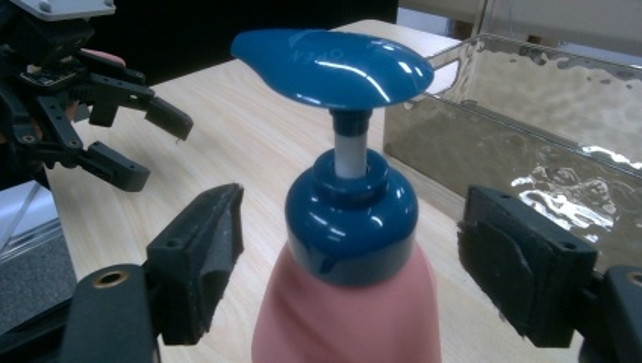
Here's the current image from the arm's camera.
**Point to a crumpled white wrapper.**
no crumpled white wrapper in view

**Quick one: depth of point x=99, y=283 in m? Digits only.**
0.061

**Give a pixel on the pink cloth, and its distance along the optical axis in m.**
not found

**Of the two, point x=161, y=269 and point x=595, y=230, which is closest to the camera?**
point x=161, y=269

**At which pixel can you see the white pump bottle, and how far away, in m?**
no white pump bottle in this image

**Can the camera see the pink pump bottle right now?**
yes

